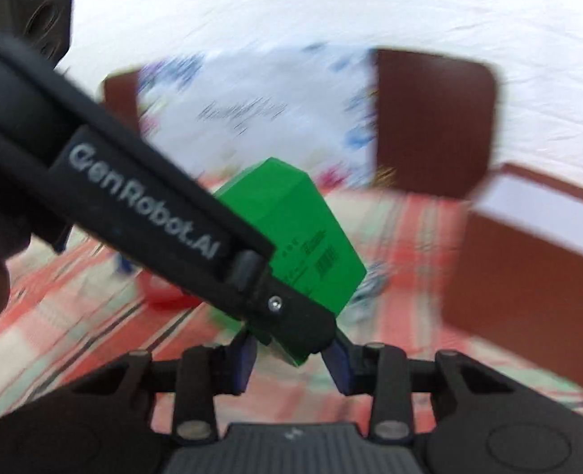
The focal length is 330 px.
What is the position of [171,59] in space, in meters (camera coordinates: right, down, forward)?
(-0.239, -0.356, 0.571)

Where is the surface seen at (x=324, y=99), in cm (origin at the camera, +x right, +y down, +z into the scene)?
(5.3, -22.2, 50.6)

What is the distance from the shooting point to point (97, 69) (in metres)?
0.66

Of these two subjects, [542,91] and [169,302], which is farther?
[542,91]

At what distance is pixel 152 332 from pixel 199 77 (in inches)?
19.42

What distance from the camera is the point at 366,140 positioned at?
512 mm

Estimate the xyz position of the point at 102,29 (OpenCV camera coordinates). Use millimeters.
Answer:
(-463, -517, 606)

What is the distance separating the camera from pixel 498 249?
0.631 feet

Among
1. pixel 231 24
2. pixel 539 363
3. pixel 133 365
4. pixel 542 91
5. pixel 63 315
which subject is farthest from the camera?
pixel 231 24

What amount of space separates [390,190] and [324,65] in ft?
0.76

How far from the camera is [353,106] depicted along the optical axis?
49.6 centimetres

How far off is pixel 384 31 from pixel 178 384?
54.7 cm

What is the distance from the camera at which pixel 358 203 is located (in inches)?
18.41

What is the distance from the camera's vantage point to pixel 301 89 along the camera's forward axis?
1.681ft

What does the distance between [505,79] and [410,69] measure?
0.16m

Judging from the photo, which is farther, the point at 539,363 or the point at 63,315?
the point at 63,315

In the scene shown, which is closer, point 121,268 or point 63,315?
point 63,315

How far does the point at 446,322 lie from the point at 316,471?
239 mm

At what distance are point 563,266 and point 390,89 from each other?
1.287ft

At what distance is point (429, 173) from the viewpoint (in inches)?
19.46

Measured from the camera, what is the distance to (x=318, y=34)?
1.576 ft

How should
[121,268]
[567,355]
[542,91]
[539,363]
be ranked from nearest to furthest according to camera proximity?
[567,355] → [539,363] → [121,268] → [542,91]

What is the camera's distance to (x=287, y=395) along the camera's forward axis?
0.20 meters
